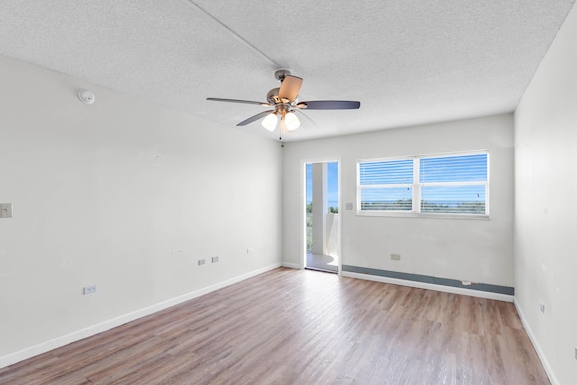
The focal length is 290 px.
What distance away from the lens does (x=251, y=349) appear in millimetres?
2699

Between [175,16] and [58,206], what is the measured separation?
210cm

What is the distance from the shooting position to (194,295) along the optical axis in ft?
13.4

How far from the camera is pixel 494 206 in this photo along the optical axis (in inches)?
166

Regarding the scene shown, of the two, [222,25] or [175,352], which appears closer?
[222,25]

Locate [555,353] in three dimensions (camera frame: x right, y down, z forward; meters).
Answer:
(1.95, 1.18, 2.18)

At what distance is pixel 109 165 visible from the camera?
124 inches

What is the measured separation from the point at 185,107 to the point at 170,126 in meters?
0.32

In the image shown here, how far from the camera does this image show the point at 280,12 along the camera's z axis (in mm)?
1890

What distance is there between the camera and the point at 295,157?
19.6ft

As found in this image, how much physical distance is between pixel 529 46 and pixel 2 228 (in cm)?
451

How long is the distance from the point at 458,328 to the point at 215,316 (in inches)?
108

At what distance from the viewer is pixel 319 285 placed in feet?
15.6

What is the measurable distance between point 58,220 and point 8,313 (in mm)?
848

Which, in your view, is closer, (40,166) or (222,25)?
(222,25)

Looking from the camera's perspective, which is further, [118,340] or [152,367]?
[118,340]

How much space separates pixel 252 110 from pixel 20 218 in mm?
2720

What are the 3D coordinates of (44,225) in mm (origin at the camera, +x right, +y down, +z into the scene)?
(-2259, 307, 2616)

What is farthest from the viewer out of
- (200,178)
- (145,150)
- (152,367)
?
(200,178)

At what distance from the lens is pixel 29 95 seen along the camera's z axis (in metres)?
2.55

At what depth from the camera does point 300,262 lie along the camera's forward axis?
5849 millimetres

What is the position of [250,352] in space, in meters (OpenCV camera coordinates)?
(-0.35, 1.48, 2.65)

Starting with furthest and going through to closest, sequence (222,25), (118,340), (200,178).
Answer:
(200,178)
(118,340)
(222,25)
